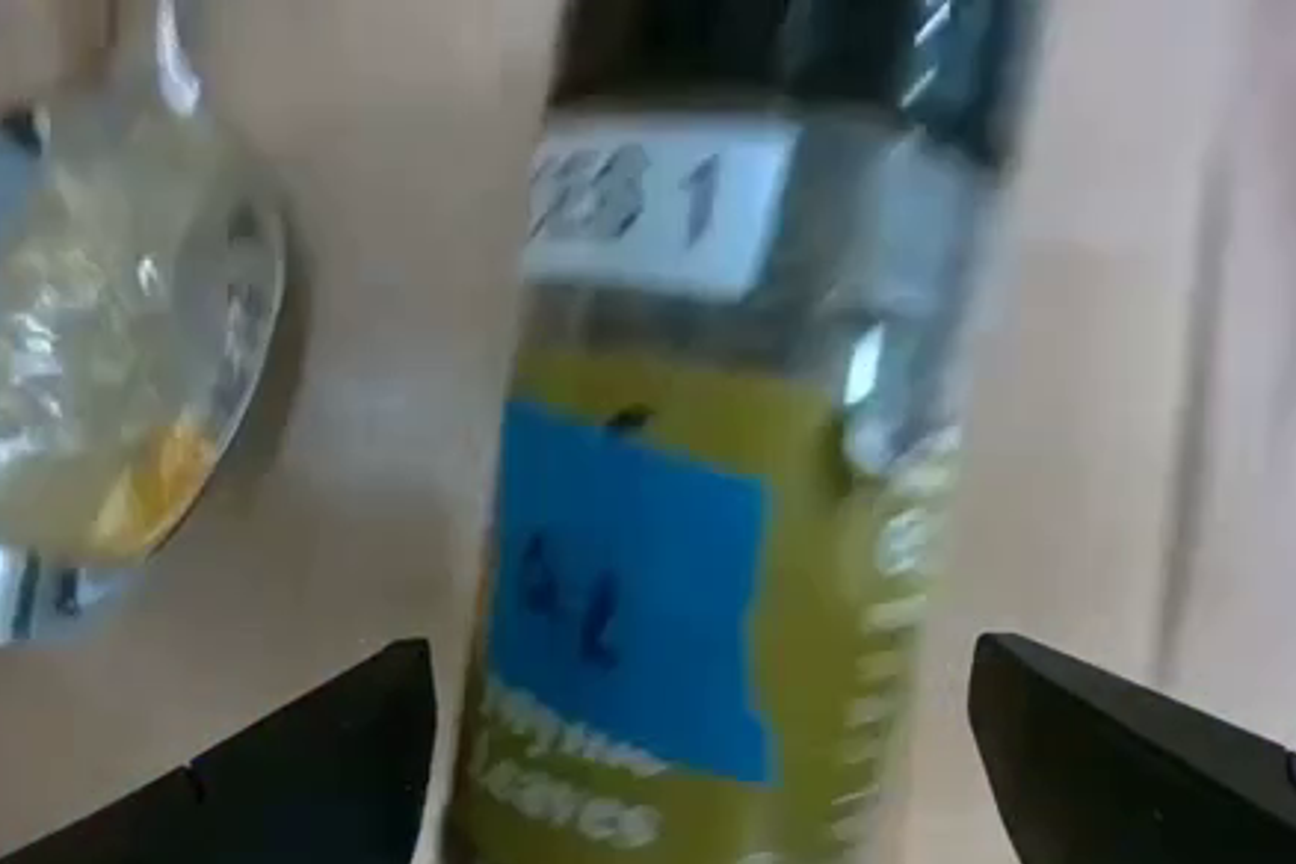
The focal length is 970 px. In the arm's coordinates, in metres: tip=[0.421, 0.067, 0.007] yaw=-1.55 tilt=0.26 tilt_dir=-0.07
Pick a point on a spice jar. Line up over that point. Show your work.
Spice jar: pixel (776, 149)
Where the gripper would land: (730, 692)
Offset right in the image ≈ -0.001 m
Offset up in the image ≈ 0.050 m
Image right, in the arm's axes = (cos(yaw), sin(yaw)) = (cos(-1.55), sin(-1.55)) = (0.021, -1.000)
Image up, in the arm's axes = (-sin(yaw), cos(yaw)) = (1.000, 0.021)
Move = offset right × image right + offset up × image up = -0.001 × (0.021, -1.000) + 0.050 × (1.000, 0.021) = (0.050, 0.002) m
New position = tip + move = (0.421, 0.067) + (0.050, 0.002) = (0.471, 0.069) m
Distance to move = √(0.050² + 0.002²) = 0.050 m
Lined up before the move (within 0.02 m)? 0.050 ≥ 0.02, so no
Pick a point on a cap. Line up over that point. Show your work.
Cap: pixel (915, 57)
Where the gripper would land: (730, 692)
Offset right in the image ≈ 0.010 m
Offset up in the image ≈ 0.058 m
Image right, in the arm's axes = (cos(yaw), sin(yaw)) = (cos(-1.55), sin(-1.55)) = (0.021, -1.000)
Image up, in the arm's axes = (-sin(yaw), cos(yaw)) = (1.000, 0.021)
Move = offset right × image right + offset up × image up = 0.010 × (0.021, -1.000) + 0.058 × (1.000, 0.021) = (0.058, -0.009) m
New position = tip + move = (0.421, 0.067) + (0.058, -0.009) = (0.479, 0.058) m
Distance to move = √(0.058² + (-0.009)²) = 0.059 m
Lined up before the move (within 0.02 m)? 0.059 ≥ 0.02, so no
